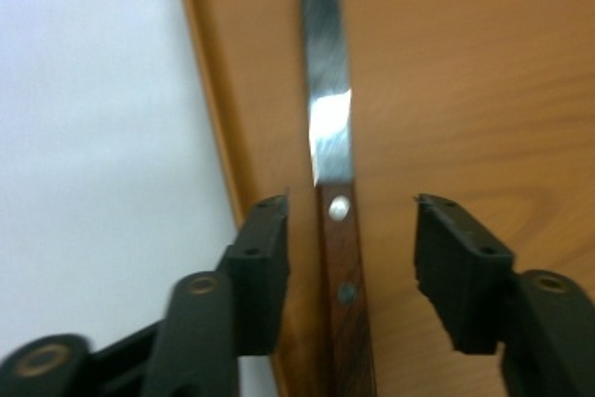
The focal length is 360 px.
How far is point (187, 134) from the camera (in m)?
0.130
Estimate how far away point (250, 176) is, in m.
0.126
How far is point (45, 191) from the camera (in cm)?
12.0
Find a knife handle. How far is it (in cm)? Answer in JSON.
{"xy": [342, 267], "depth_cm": 12.0}
